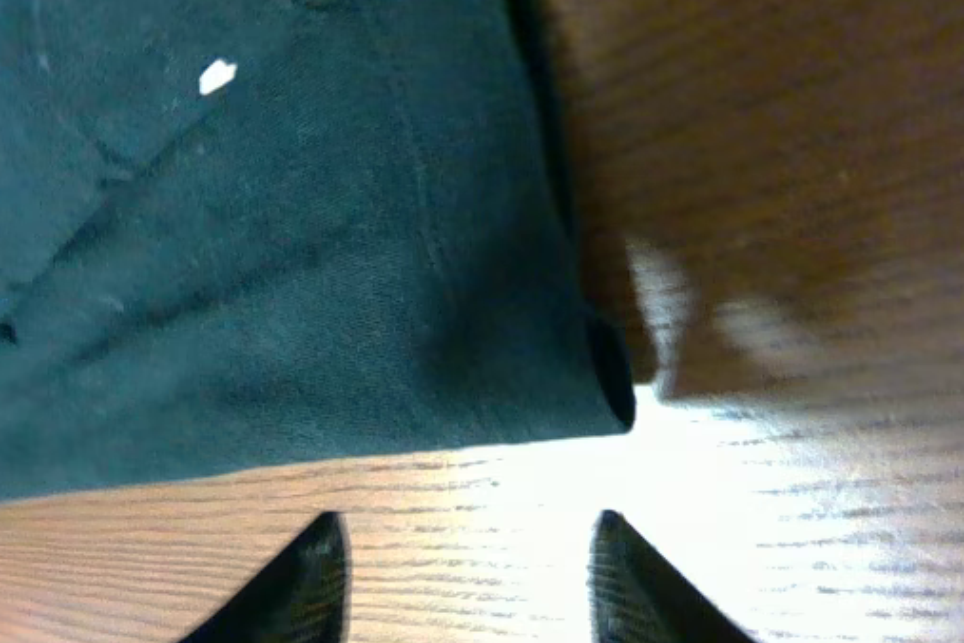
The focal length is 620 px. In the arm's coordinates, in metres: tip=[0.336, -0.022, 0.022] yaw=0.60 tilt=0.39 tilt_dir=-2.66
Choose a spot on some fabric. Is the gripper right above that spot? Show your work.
Fabric: pixel (227, 280)
Going straight down, the gripper lands at: (533, 446)
Gap right in the picture ≈ -0.068 m
Gap up in the picture ≈ 0.028 m
Picture right, in the arm's axes = (cos(yaw), sin(yaw)) = (cos(0.60), sin(0.60)) = (0.825, 0.565)
Picture up, in the arm's axes = (-sin(yaw), cos(yaw)) = (-0.565, 0.825)
Move = gap right × picture right + gap up × picture up = -0.068 × (0.825, 0.565) + 0.028 × (-0.565, 0.825) = (-0.072, -0.015) m
Goal = tip + move = (0.336, -0.022) + (-0.072, -0.015) = (0.264, -0.037) m
Length of the move = √((-0.072)² + (-0.015)²) = 0.074 m
Lined up (within 0.02 m)? 0.074 ≥ 0.02, so no
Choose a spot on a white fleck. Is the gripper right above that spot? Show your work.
White fleck: pixel (217, 77)
Going straight down, the gripper lands at: (533, 446)
Gap right in the picture ≈ -0.063 m
Gap up in the picture ≈ 0.069 m
Picture right, in the arm's axes = (cos(yaw), sin(yaw)) = (cos(0.60), sin(0.60)) = (0.825, 0.565)
Picture up, in the arm's axes = (-sin(yaw), cos(yaw)) = (-0.565, 0.825)
Move = gap right × picture right + gap up × picture up = -0.063 × (0.825, 0.565) + 0.069 × (-0.565, 0.825) = (-0.091, 0.021) m
Goal = tip + move = (0.336, -0.022) + (-0.091, 0.021) = (0.245, -0.001) m
Length of the move = √((-0.091)² + 0.021²) = 0.093 m
Lined up (within 0.02 m)? 0.093 ≥ 0.02, so no
